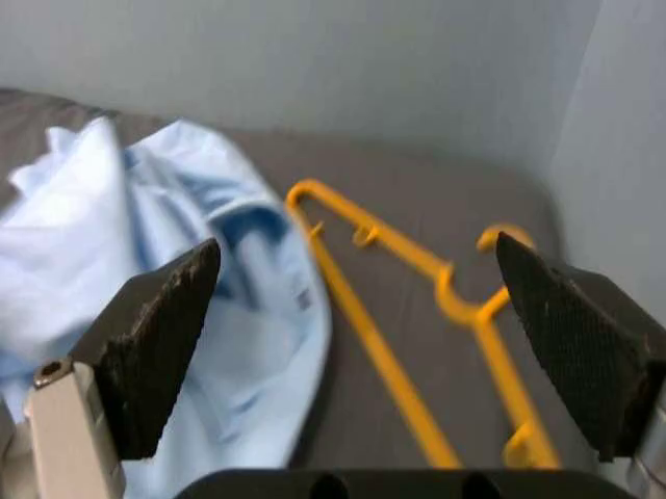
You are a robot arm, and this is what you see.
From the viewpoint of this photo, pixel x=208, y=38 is 589mm away.
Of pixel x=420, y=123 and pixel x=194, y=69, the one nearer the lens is pixel x=420, y=123.
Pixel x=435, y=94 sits 510mm from the camera.
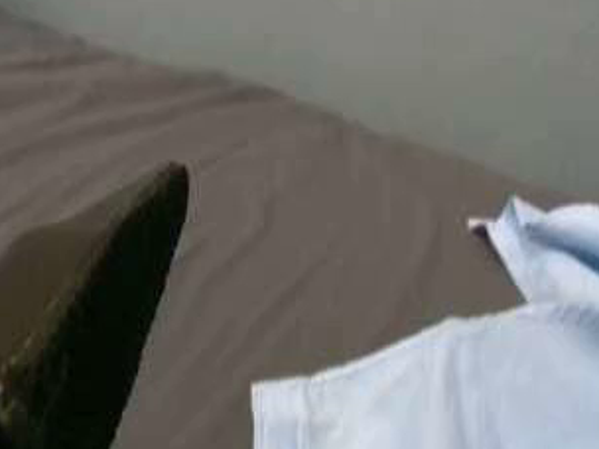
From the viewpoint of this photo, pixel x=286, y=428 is 356mm away.
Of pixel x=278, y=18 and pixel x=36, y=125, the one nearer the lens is pixel x=36, y=125.
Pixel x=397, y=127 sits 743mm from the camera.
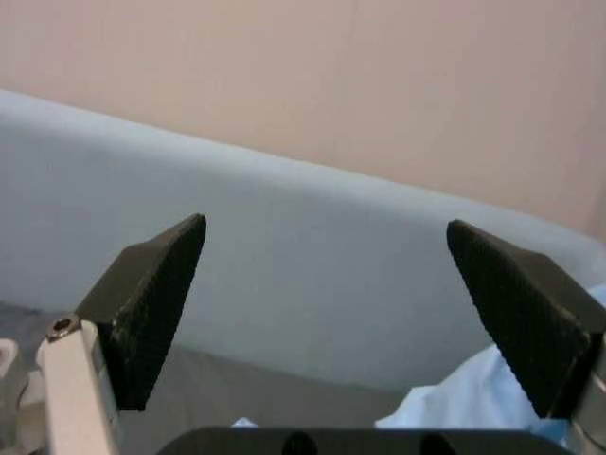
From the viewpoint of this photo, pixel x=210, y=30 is 601mm away.
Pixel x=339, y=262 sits 566mm from the camera.
